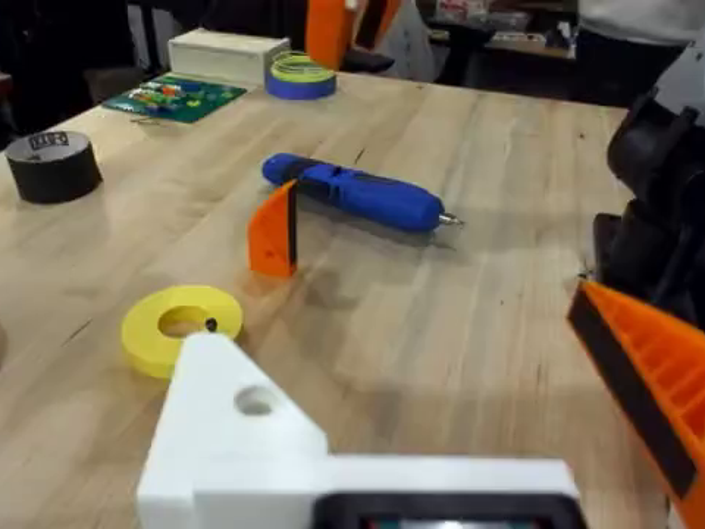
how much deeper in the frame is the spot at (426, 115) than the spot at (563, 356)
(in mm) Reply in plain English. Something like 415 mm.
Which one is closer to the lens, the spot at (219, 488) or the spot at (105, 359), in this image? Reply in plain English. The spot at (219, 488) is the nearer one.
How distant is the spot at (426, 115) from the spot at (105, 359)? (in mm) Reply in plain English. 611 mm or so.
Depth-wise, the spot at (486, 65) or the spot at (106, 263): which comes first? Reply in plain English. The spot at (106, 263) is nearer the lens.
